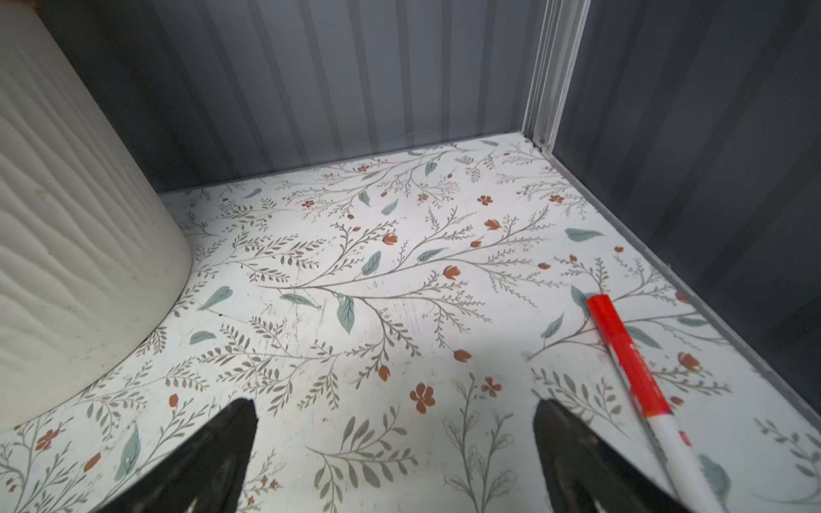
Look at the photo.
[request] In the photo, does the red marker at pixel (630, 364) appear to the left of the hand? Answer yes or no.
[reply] no
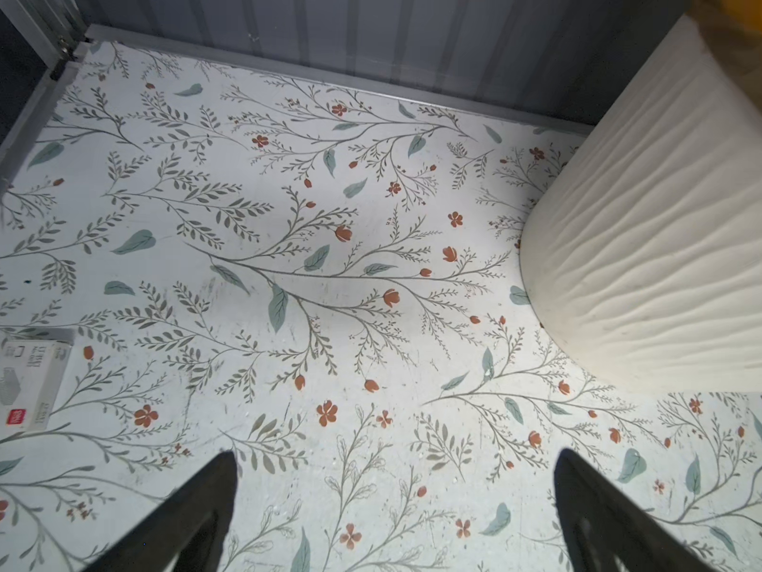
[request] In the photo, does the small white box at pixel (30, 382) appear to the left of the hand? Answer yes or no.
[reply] yes
